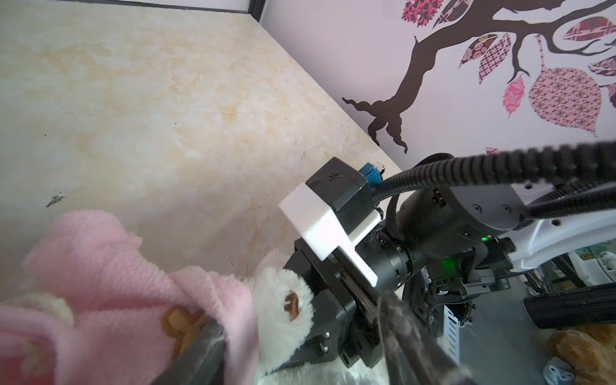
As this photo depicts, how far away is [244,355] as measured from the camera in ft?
0.286

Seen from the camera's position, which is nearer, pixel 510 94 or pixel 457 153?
pixel 510 94

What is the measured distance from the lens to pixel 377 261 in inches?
7.11

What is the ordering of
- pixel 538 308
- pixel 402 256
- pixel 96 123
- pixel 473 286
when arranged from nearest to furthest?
pixel 402 256
pixel 473 286
pixel 96 123
pixel 538 308

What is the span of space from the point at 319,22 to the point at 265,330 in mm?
711

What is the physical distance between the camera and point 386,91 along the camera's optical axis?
0.612m

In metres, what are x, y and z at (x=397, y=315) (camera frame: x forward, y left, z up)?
(0.077, -0.031, -0.045)

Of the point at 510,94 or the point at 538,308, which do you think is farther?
the point at 538,308

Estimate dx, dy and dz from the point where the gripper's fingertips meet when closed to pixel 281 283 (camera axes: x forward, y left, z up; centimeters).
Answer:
(4.2, 1.8, -0.8)

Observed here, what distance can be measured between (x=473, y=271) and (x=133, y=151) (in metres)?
0.402

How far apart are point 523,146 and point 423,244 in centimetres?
55.5

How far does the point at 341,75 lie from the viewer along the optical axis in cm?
65.3

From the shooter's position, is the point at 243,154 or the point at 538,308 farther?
the point at 538,308

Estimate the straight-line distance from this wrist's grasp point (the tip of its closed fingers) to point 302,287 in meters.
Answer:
0.048

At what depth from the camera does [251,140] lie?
0.382m

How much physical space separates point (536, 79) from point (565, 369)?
58.8 cm

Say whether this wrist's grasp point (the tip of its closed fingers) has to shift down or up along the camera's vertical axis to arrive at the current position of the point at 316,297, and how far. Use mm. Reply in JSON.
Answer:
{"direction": "down", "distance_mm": 23}

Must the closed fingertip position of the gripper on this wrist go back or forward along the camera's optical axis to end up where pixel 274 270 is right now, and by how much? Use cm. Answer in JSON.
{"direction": "forward", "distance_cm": 4.8}

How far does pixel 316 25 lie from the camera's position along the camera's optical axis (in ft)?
2.045

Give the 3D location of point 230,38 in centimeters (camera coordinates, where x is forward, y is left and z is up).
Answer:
(51.5, 19.5, 32.3)

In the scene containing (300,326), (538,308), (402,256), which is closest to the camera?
(300,326)

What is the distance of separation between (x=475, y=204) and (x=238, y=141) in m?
0.332

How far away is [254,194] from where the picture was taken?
32.9 centimetres

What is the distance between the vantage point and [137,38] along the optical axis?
0.369m

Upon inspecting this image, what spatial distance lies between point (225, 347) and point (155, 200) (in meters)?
0.243

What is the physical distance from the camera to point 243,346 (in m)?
0.086

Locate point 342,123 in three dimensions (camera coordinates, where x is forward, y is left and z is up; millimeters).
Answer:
(577, -83, 149)
